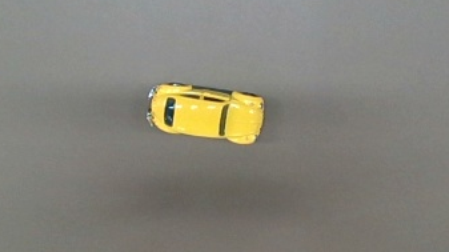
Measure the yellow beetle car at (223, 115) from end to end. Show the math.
True size ≈ 10.5 cm
Opposite edges: (150, 104), (263, 121)
Size in pixels = sqrt((263 - 150)^2 + (121 - 104)^2) = 114 px
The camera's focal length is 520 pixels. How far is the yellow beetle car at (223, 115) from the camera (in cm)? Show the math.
Depth = focal length * true size / size in pixels = 520 * 10.5 / 114 = 47.9 cm
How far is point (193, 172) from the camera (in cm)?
51.4
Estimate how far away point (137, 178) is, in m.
0.516
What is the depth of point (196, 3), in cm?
47.7
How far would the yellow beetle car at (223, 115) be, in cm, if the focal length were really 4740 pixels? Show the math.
Depth = focal length * true size / size in pixels = 4740 * 10.5 / 114 = 436.6 cm
